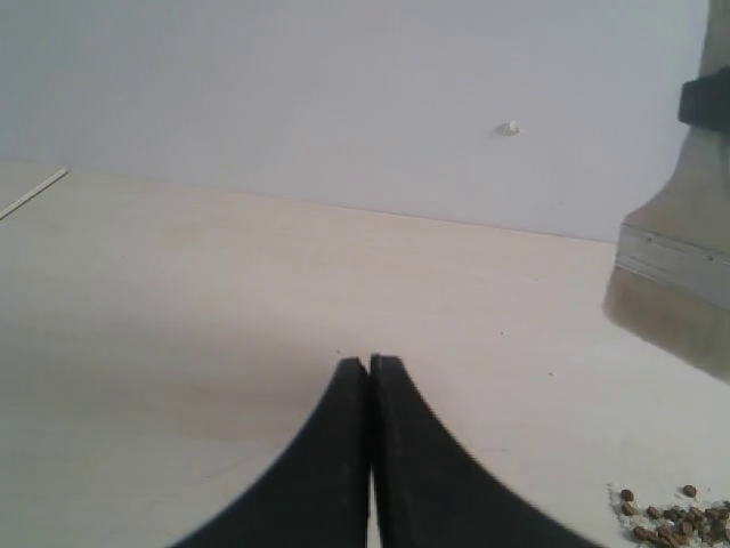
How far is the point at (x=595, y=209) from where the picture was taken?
705 millimetres or so.
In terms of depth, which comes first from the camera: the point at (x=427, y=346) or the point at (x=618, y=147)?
The point at (x=427, y=346), by the look of it.
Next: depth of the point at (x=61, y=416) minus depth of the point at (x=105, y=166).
Just about -320 millimetres.
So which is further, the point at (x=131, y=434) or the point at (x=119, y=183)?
The point at (x=119, y=183) is further away.
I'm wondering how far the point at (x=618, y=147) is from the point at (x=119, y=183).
Best guess: 594 millimetres.
